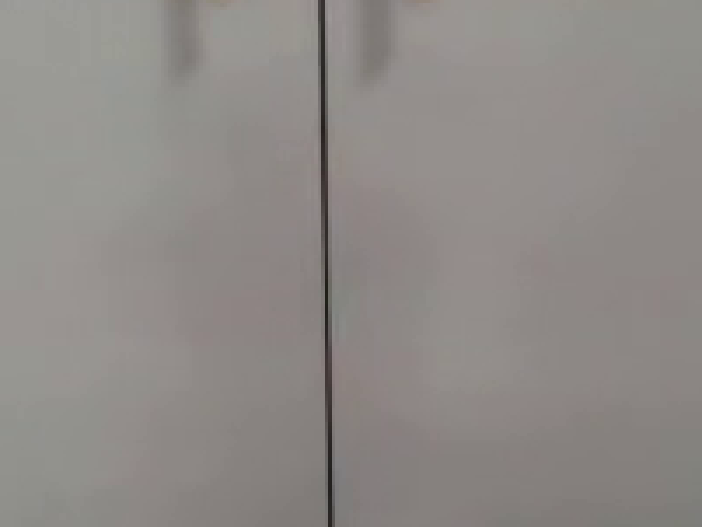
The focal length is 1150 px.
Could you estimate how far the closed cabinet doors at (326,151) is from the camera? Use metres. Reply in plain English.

The closed cabinet doors at (326,151) lies at roughly 0.549 m from the camera.

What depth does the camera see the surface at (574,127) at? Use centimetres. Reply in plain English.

Relative to the camera, the surface at (574,127) sits at a depth of 54.2 cm.

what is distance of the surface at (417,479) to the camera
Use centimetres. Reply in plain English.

The camera sees the surface at (417,479) at a depth of 68.0 cm.

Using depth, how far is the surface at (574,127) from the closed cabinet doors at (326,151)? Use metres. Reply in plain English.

Taking depth into account, the surface at (574,127) and the closed cabinet doors at (326,151) are 0.115 m apart.

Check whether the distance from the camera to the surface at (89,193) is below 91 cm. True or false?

True

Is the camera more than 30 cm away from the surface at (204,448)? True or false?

True

